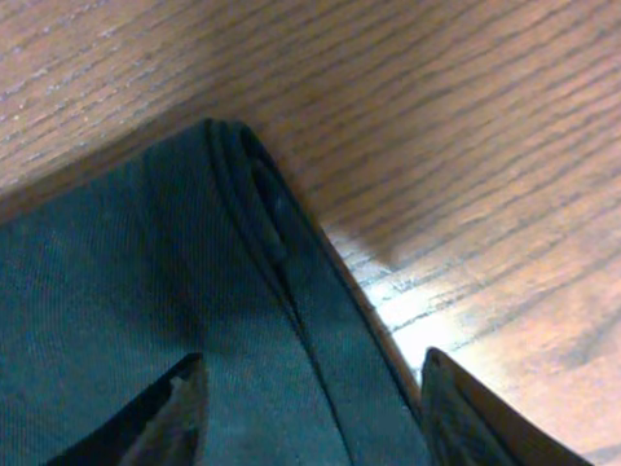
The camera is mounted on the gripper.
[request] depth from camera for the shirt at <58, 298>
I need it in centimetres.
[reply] 11.1 centimetres
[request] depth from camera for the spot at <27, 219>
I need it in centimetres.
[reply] 10.9 centimetres
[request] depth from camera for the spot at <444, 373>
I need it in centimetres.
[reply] 8.2 centimetres
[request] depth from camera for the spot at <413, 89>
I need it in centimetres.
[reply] 10.8 centimetres
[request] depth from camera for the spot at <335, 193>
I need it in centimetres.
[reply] 11.4 centimetres
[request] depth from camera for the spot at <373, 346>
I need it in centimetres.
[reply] 12.1 centimetres
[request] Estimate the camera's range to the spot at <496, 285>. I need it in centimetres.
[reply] 12.2 centimetres
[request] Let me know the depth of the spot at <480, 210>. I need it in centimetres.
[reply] 11.6 centimetres
